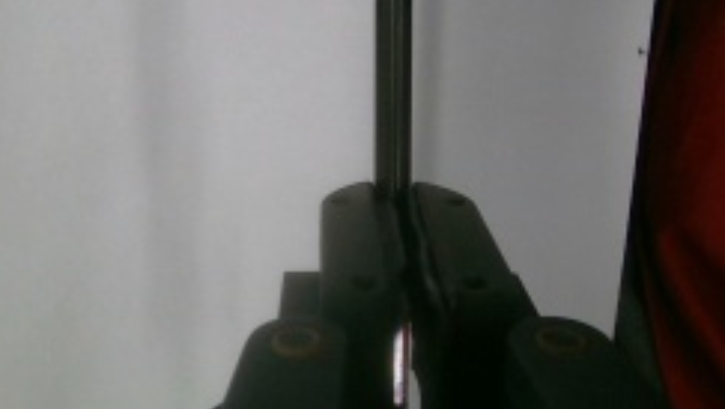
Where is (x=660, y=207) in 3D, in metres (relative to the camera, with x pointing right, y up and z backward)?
(0.104, -0.001, -0.231)

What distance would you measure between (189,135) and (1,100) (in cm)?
5.1

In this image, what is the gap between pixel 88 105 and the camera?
172 millimetres

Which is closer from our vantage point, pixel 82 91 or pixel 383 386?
pixel 383 386

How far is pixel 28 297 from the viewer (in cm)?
17.1

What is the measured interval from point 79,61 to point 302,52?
0.200ft

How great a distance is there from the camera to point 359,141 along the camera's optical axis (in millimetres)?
182

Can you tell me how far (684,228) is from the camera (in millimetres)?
225

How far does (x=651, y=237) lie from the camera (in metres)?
0.24

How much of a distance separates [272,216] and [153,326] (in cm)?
4.4

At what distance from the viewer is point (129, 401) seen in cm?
17.4

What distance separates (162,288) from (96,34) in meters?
0.07

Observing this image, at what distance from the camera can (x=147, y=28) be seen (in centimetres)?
17.4

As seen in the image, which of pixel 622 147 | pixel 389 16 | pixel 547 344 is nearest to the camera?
pixel 547 344

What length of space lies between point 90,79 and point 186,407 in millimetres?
94

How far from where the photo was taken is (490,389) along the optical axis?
0.08 meters

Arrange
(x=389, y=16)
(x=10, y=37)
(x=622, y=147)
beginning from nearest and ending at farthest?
(x=389, y=16) < (x=10, y=37) < (x=622, y=147)

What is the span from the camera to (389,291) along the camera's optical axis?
81mm

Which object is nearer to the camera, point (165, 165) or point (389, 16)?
point (389, 16)

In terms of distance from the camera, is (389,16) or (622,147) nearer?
(389,16)

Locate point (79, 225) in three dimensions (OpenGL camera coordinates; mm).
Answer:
(-77, -6, -172)

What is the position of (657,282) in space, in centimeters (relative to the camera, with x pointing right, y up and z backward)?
(10.8, -2.8, -24.3)

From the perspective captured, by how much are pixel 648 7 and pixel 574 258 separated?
0.249ft
